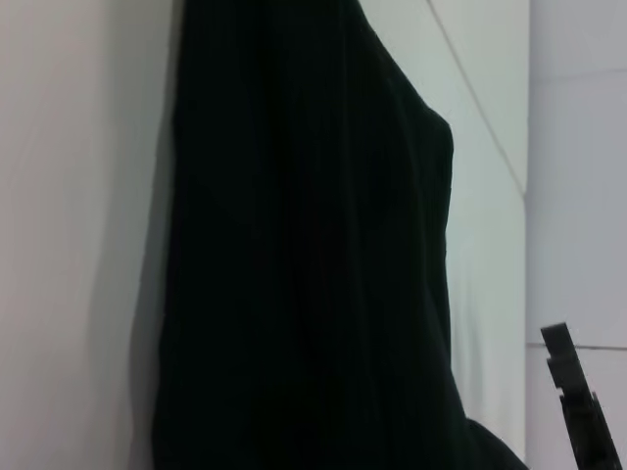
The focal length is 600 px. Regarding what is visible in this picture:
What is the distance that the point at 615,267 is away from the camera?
29.83 inches

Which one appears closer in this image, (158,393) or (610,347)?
(158,393)

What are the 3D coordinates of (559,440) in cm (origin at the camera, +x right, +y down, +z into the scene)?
(31.3, 25.0, 74.5)

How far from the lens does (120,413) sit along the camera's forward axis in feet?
0.536

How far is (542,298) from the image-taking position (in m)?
0.790

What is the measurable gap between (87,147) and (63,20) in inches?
1.25

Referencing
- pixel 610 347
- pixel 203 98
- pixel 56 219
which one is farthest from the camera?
pixel 610 347

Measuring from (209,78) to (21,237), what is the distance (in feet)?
0.286

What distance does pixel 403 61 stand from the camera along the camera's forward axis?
0.381m

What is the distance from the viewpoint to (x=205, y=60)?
0.197 meters

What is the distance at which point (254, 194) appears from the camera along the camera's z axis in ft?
0.719

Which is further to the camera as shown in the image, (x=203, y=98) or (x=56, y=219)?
(x=203, y=98)

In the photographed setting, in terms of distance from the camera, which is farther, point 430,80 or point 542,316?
point 542,316

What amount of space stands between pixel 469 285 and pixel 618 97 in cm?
44.8

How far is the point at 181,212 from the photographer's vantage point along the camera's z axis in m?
0.186

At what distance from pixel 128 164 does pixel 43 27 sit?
0.132 ft

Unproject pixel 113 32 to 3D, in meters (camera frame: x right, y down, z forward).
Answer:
(-0.053, -0.057, 0.166)

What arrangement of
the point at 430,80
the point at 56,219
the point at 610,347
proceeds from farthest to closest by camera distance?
the point at 610,347, the point at 430,80, the point at 56,219

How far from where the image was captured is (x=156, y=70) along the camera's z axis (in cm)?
18.0

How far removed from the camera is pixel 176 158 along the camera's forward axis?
0.607ft

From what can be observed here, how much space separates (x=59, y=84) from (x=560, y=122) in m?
0.799

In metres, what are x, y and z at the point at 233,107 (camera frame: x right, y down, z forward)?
(-0.026, -0.046, 0.210)

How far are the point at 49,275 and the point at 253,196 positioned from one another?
3.48 inches
